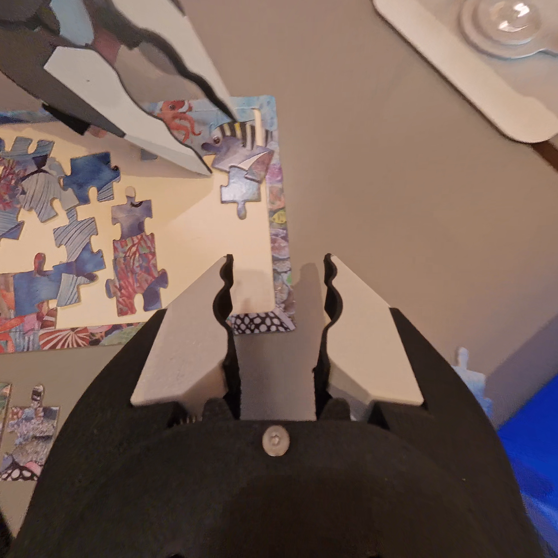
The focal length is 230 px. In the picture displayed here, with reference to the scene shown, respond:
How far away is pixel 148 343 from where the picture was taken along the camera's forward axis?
7.6 cm

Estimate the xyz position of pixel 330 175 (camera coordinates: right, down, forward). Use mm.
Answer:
(45, -90, 206)

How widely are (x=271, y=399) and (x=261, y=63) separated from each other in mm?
302

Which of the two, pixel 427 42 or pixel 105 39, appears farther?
pixel 427 42

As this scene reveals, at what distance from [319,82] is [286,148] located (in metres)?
0.079

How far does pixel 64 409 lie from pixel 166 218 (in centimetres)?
16.1

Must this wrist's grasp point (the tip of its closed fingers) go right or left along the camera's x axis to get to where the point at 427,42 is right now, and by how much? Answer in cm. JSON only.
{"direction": "right", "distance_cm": 14.4}

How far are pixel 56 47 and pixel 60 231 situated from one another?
0.424ft

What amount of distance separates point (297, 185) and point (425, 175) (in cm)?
11.2

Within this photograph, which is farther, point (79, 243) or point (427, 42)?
point (427, 42)

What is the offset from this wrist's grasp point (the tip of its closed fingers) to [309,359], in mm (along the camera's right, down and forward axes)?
(22, 76, 25)

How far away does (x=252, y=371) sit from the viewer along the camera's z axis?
17.5 centimetres

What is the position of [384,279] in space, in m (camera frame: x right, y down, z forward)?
(0.085, 0.000, 0.189)

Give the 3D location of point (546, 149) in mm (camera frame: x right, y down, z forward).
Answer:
(240, -116, 210)

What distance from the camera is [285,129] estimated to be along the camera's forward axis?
21.4 cm

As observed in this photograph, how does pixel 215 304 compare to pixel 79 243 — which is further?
pixel 79 243

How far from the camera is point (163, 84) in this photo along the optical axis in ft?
0.729

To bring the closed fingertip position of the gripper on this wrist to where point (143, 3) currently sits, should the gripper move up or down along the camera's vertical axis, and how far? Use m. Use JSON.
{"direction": "up", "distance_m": 0.140}

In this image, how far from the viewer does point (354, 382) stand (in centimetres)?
6.5

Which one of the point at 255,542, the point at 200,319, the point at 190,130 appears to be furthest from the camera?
the point at 190,130

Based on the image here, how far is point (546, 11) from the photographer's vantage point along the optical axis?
0.760ft

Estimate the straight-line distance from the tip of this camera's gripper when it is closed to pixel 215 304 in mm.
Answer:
70

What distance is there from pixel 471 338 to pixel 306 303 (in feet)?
0.423

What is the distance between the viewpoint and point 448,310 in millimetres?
184

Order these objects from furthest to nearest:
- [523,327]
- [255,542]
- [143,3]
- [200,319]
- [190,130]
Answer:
[190,130]
[523,327]
[143,3]
[200,319]
[255,542]

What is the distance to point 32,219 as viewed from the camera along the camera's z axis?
0.197 m

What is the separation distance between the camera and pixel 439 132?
0.213 meters
